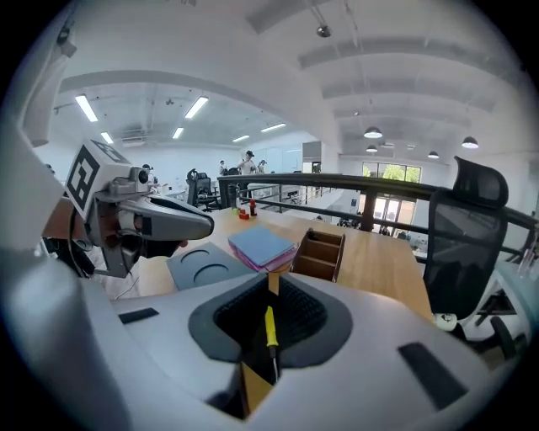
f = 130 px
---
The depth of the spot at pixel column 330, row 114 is 402 cm.
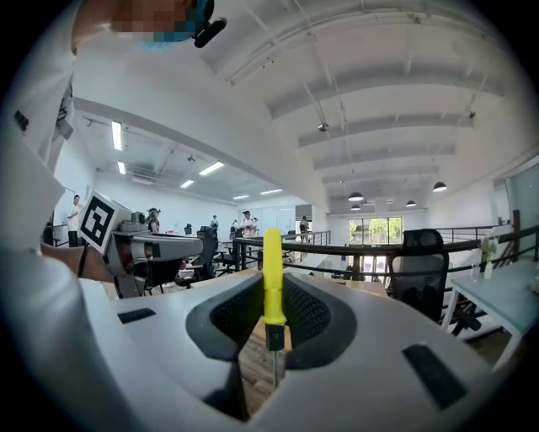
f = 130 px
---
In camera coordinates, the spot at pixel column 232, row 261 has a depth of 252 cm.
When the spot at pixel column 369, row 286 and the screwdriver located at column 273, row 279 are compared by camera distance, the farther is the spot at pixel column 369, row 286.
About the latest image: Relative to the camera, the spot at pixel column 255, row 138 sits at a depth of 217 cm.
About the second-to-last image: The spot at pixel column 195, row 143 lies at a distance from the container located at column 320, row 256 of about 705 cm.
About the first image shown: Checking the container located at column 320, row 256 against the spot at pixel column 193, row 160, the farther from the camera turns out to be the spot at pixel column 193, row 160.
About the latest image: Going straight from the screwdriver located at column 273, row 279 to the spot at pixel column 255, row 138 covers 254 cm.
